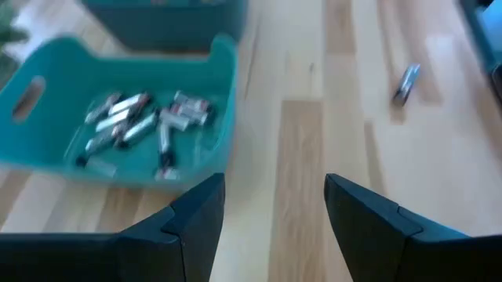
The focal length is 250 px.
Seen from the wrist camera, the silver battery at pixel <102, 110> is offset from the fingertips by 0.187 m left.
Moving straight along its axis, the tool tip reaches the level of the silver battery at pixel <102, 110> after 0.192 m.
